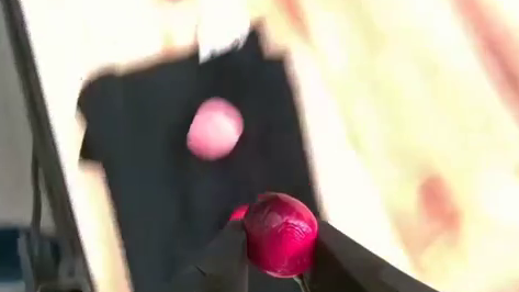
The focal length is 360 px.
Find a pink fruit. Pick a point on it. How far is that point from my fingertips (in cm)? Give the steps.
Where the fingertips would meet: at (282, 234), depth: about 10.9 cm
Pink fruit: at (280, 223), depth: about 9.3 cm
Forward = object depth - fingertip depth = 9.3 - 10.9 = -1.6 cm
Right of the fingertips: about -0.2 cm
Down from the fingertips: about -0.6 cm
Straight-line distance = sqrt(forward^2 + right^2 + down^2) = sqrt((-1.6)^2 + (-0.2)^2 + (-0.6)^2) = 1.7 cm
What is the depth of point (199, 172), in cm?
24.6
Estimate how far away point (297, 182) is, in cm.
23.9
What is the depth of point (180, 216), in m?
0.245
